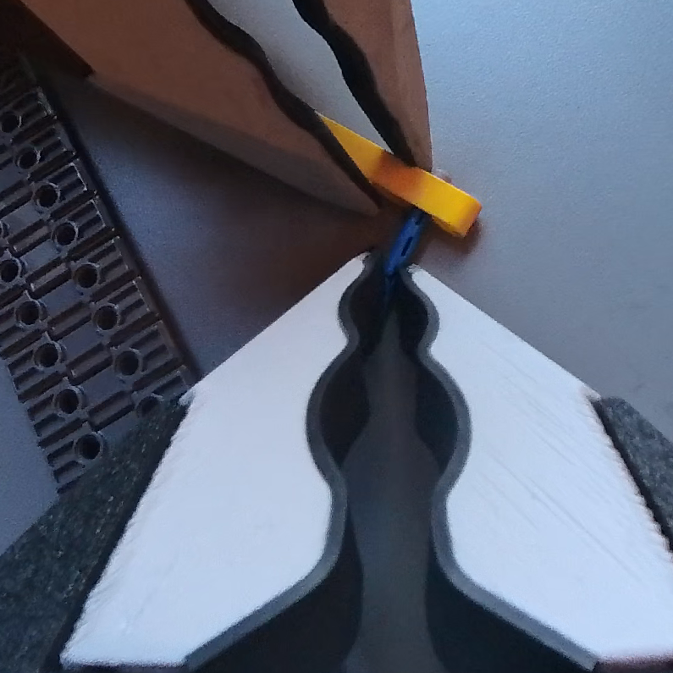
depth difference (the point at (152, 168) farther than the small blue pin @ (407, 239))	1 inch
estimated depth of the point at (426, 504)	6 inches
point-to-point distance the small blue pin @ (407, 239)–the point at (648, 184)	2 inches
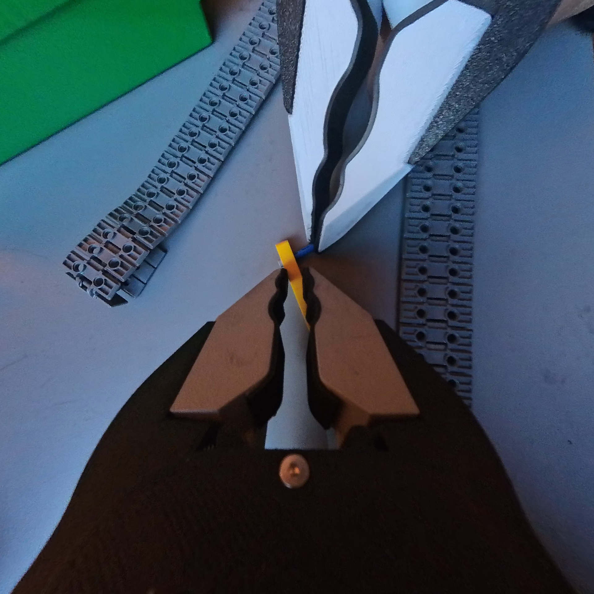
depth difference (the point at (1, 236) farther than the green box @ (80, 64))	1 inch
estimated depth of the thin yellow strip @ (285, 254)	6 inches
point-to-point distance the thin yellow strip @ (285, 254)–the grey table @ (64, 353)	6 inches
